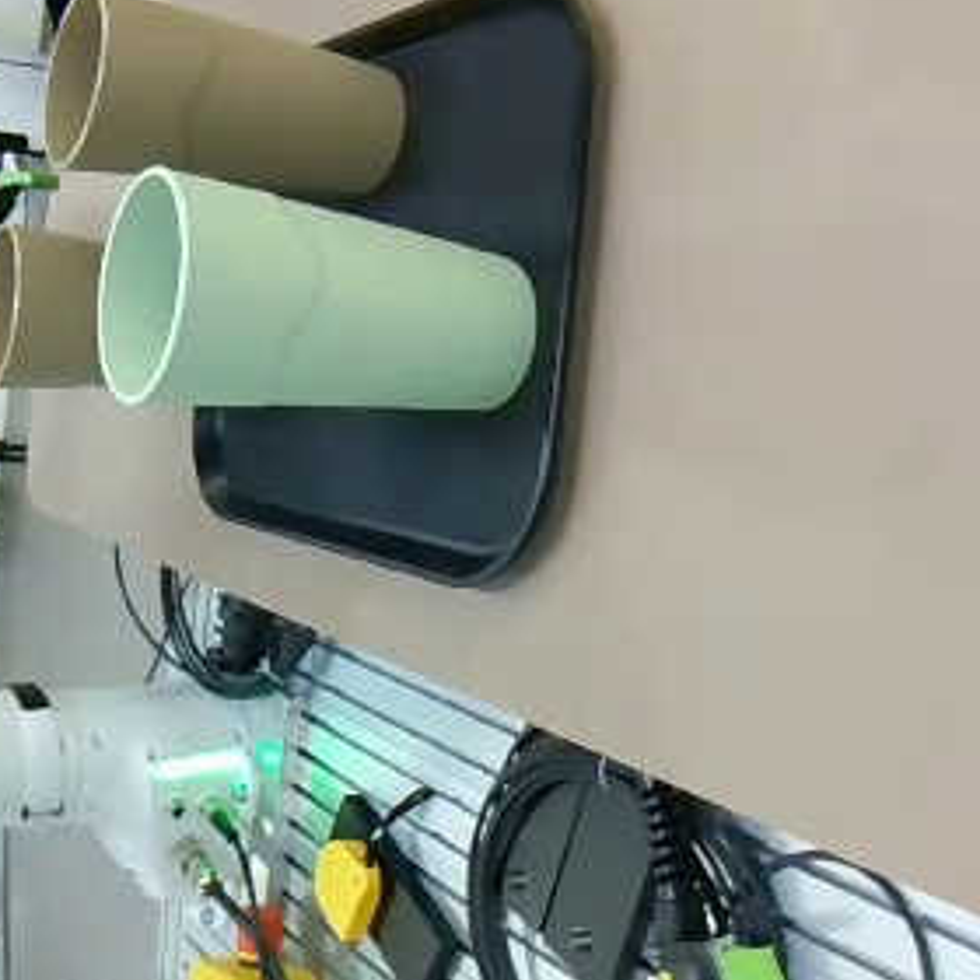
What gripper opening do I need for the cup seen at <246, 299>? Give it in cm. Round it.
7 cm
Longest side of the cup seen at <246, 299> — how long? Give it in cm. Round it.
17 cm
